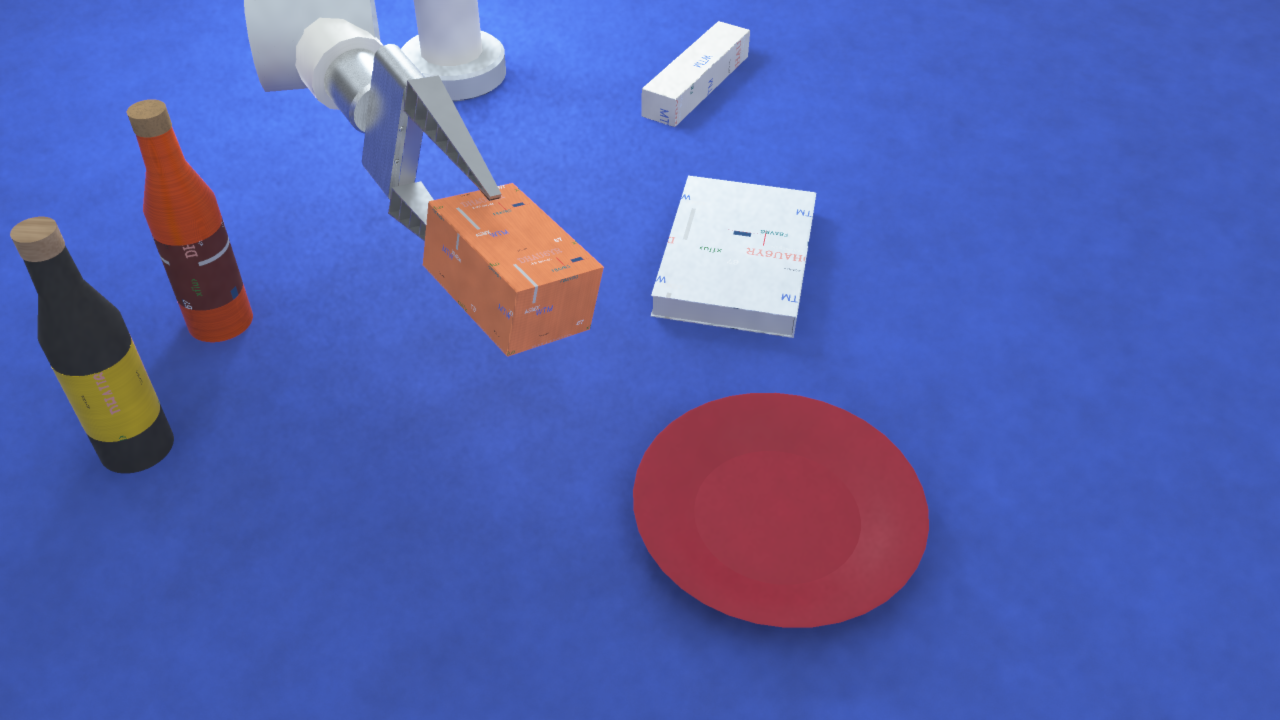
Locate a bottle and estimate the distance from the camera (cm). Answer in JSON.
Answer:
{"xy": [92, 355], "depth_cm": 80.1}

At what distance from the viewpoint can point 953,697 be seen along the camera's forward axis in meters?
0.76

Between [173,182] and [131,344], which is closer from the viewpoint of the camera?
[131,344]

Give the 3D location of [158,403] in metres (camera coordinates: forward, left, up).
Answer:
(0.886, 0.399, -0.036)

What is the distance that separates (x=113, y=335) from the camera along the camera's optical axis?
80.8 cm

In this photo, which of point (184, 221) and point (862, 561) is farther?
point (184, 221)

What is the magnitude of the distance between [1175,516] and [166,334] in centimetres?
90.8

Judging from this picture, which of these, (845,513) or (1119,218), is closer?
(845,513)

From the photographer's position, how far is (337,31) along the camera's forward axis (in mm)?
940

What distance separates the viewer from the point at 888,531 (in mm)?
844

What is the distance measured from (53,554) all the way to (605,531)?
0.43m

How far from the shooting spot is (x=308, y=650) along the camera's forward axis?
77.5 centimetres

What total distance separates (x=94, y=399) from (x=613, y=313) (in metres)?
0.46

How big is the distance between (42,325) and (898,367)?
71.2 centimetres

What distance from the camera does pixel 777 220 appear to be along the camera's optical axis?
1.11 m

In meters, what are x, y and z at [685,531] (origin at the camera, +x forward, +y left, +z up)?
(0.846, -0.036, -0.136)

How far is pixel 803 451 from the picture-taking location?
911mm

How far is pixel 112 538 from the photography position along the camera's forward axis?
0.84m
